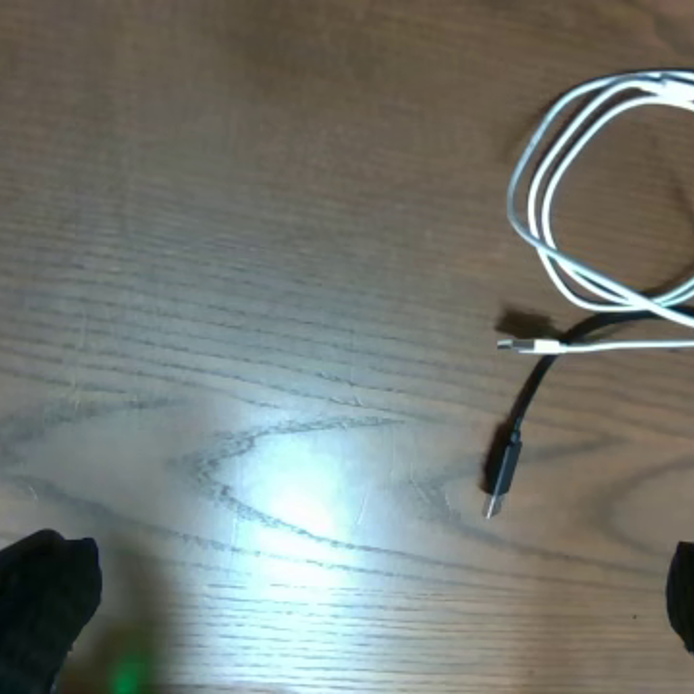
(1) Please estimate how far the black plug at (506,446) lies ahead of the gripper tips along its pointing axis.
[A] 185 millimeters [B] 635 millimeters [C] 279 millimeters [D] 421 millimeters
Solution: [A] 185 millimeters
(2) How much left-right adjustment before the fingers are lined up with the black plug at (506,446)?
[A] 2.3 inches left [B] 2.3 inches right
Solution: [B] 2.3 inches right
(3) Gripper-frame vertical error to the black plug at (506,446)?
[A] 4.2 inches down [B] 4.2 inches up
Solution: [A] 4.2 inches down
